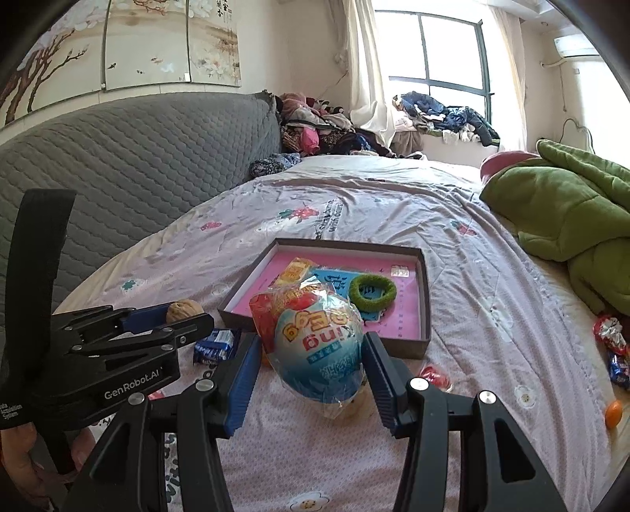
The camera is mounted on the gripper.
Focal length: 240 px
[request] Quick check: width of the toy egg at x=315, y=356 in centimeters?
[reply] 4.0 cm
